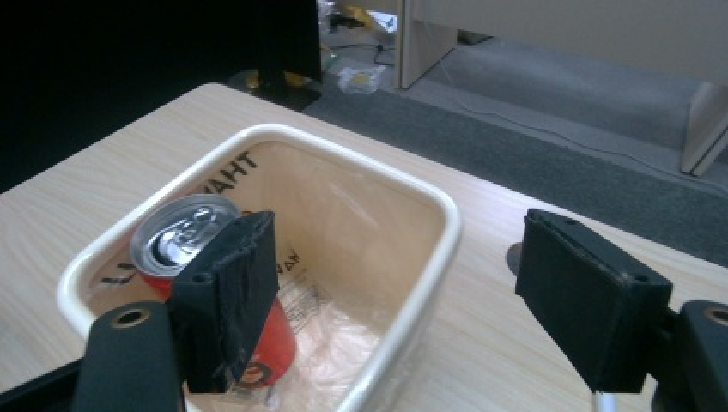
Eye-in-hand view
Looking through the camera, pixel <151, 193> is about 0.42m away.
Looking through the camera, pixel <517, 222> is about 0.38m away.
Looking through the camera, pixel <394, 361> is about 0.15m away.
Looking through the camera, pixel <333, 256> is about 0.30m away.
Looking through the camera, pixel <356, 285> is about 0.31m away.
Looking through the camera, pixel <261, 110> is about 0.53m away.
